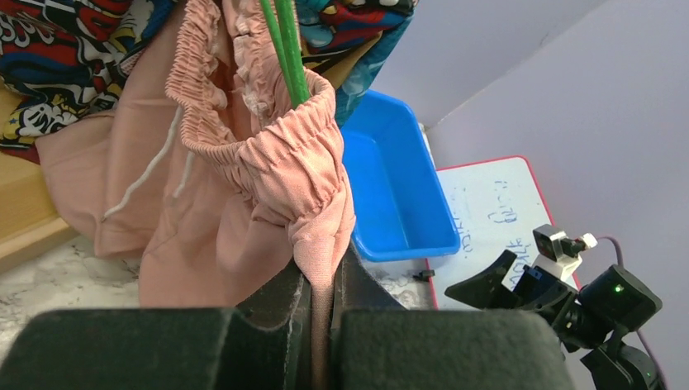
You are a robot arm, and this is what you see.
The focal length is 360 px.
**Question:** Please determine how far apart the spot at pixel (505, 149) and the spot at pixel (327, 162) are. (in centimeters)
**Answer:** 98.9

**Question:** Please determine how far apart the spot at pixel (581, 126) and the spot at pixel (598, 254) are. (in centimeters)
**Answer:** 29.9

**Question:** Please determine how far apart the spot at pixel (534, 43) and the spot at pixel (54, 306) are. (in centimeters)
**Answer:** 112.6

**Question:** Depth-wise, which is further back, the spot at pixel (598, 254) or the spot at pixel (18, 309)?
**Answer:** spot at pixel (598, 254)

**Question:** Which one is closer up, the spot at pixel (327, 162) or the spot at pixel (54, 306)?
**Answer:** spot at pixel (327, 162)

